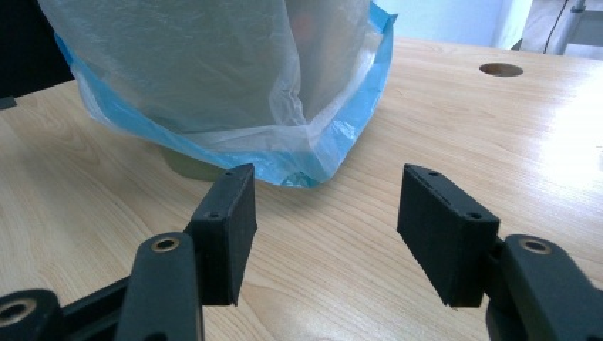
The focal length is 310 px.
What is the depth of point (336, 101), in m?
0.254
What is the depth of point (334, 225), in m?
0.214
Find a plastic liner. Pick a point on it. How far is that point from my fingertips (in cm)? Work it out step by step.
Where the fingertips would meet: pixel (325, 188), depth ~ 11.2 cm
Plastic liner: pixel (342, 135), depth ~ 24.6 cm
Forward = object depth - fingertip depth = 24.6 - 11.2 = 13.4 cm
Right of the fingertips ~ 2.4 cm
Down from the fingertips ~ -3.4 cm
Distance = sqrt(forward**2 + right**2 + down**2) = sqrt(13.4**2 + 2.4**2 + (-3.4)**2) = 14.0 cm
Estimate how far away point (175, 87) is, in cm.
19.9
